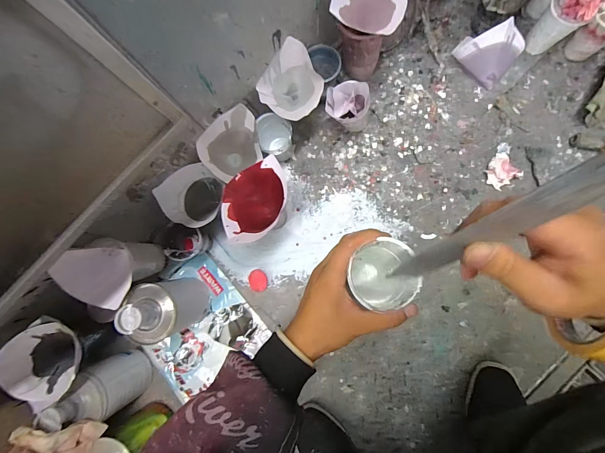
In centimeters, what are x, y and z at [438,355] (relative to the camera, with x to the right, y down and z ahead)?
(26.3, 25.1, 59.9)

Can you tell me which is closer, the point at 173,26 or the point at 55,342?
the point at 173,26

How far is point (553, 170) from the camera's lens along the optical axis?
0.602m

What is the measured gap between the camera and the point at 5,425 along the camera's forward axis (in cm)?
46.5

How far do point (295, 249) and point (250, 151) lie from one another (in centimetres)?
21.7

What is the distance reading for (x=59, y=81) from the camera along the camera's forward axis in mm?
221

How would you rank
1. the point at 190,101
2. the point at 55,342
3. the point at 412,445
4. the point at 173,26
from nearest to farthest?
the point at 173,26
the point at 190,101
the point at 55,342
the point at 412,445

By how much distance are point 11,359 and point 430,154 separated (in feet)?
2.617

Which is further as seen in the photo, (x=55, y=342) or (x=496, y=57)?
(x=496, y=57)

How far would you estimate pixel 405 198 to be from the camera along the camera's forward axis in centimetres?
63.1

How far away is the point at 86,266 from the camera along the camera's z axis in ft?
1.584

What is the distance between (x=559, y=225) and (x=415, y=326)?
1.592 feet

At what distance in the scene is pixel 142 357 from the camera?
621mm

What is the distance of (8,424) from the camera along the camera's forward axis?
0.468m

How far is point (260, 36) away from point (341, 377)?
62.0cm

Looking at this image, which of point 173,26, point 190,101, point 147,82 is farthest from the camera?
point 190,101

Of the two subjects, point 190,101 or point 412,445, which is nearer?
point 190,101

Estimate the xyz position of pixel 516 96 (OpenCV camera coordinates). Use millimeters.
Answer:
(429, -261, 622)

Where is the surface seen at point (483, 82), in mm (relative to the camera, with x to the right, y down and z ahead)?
(361, -287, 617)

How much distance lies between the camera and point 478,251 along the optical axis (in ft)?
0.646

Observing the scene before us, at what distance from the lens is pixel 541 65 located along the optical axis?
62.7 centimetres

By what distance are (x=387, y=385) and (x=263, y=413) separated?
0.392 metres

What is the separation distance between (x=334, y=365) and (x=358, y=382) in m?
0.055
